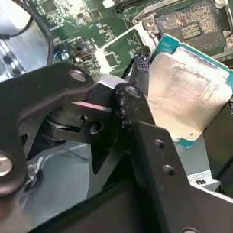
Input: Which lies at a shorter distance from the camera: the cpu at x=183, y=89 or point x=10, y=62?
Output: the cpu at x=183, y=89
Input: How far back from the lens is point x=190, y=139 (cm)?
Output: 15.9 centimetres
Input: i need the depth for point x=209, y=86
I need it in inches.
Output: 5.5 inches
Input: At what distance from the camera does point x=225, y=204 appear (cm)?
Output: 8.5 centimetres
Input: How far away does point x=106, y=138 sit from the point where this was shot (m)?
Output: 0.111 metres
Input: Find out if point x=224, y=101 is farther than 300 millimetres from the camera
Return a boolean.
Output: false
